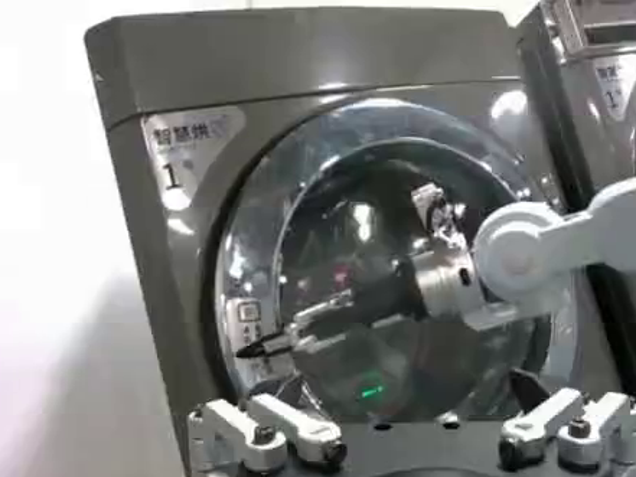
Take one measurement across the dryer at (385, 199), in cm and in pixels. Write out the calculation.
True span ≈ 66.0 cm
Endpoints: (135, 258), (548, 162)
Span in the image = √((548 - 135)² + (258 - 162)²) = 424 px
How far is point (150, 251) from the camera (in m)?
0.583
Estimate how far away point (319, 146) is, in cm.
62.9
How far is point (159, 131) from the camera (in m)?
0.595
